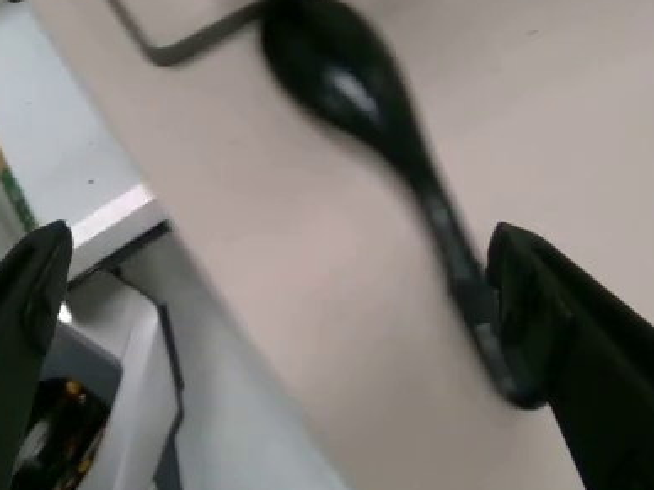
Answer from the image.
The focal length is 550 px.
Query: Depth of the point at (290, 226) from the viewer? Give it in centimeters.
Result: Roughly 18.6 centimeters.
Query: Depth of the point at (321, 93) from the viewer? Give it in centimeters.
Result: Roughly 17.8 centimeters.
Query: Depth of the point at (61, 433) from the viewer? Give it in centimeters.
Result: Roughly 72.2 centimeters.
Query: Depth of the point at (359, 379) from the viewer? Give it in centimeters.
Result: Roughly 18.9 centimeters.
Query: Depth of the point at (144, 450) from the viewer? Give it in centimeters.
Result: Roughly 68.3 centimeters.
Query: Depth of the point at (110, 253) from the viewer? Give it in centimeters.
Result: Roughly 55.7 centimeters.
